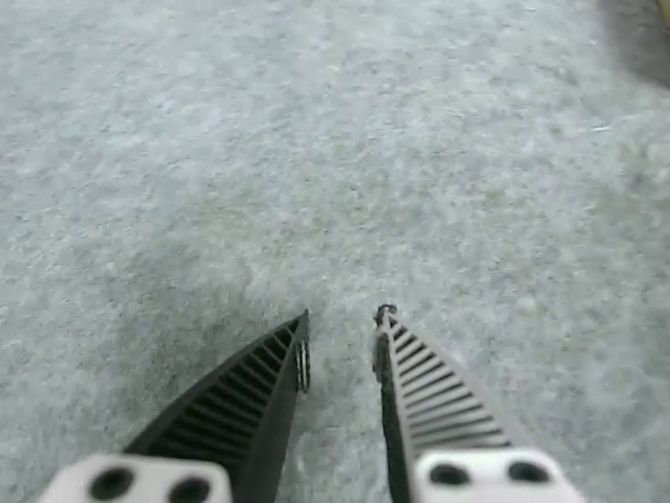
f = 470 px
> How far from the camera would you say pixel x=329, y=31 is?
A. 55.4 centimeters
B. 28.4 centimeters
B.
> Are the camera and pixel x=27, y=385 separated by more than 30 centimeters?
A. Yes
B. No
B.
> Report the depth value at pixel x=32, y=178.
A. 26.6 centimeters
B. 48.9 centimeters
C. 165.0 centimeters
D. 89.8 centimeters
A.
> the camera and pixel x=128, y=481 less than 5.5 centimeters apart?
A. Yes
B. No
B.
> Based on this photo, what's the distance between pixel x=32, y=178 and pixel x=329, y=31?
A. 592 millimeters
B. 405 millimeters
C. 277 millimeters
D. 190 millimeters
D.
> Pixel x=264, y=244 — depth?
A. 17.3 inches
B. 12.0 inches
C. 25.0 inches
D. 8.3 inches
D.
